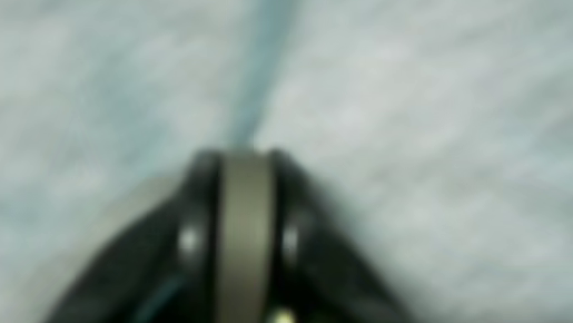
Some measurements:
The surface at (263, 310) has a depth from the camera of 3.9 in.
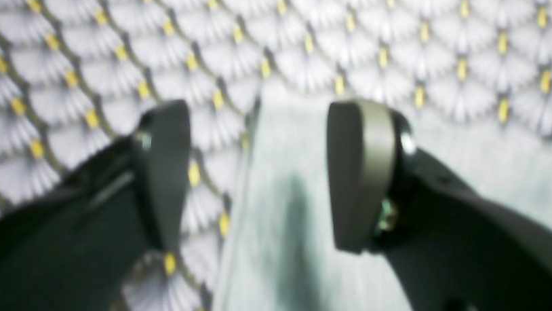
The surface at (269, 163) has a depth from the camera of 6.5 in.
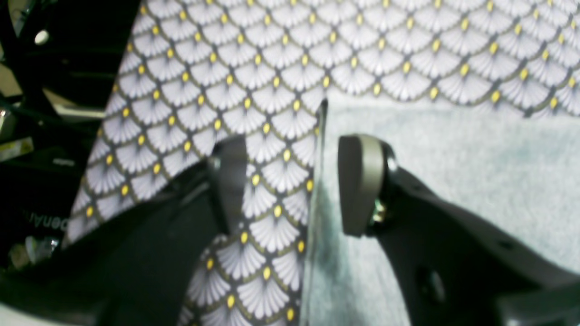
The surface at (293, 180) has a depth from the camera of 6.6 in.
